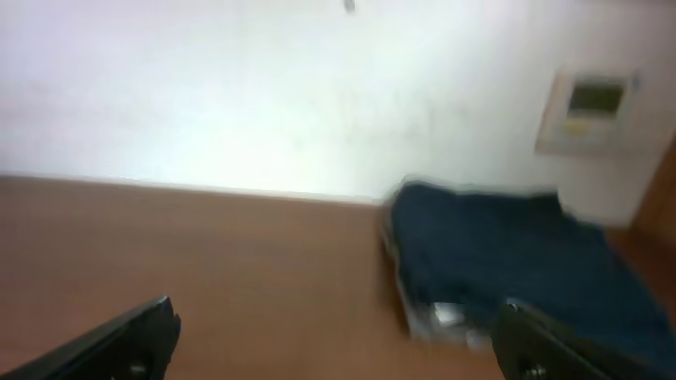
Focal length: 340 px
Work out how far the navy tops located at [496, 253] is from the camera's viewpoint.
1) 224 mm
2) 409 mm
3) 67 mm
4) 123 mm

2) 409 mm

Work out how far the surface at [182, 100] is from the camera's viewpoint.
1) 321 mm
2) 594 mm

2) 594 mm

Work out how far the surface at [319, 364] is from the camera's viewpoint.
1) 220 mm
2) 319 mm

2) 319 mm

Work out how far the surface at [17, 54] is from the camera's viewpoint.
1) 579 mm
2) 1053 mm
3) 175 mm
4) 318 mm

1) 579 mm

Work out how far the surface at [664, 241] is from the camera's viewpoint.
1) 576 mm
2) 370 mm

1) 576 mm

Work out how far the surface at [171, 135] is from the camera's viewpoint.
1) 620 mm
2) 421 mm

1) 620 mm

